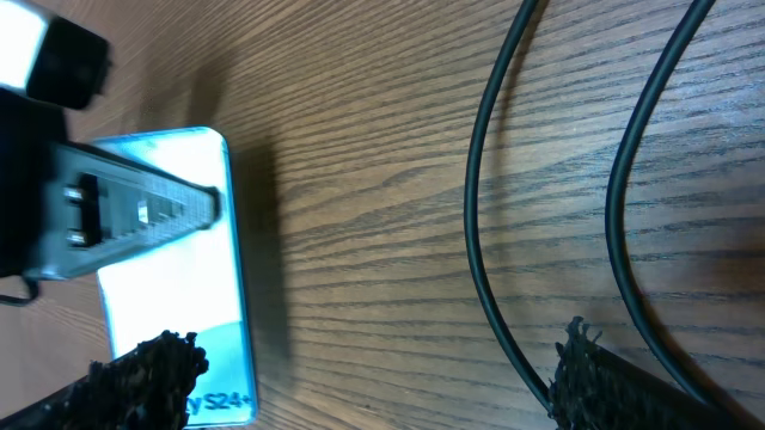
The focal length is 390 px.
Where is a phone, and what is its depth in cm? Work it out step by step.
Location: (173, 288)
Edges: (100, 289), (241, 273)
Span in pixels = √((241 - 100)² + (289 - 273)²) = 142 px
Actual span ≈ 7.7 cm
Depth = focal length × actual span / span in pixels = 390 × 7.7 / 142 = 21.1 cm
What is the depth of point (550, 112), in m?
0.135
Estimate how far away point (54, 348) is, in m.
0.584
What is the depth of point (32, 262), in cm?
17.8
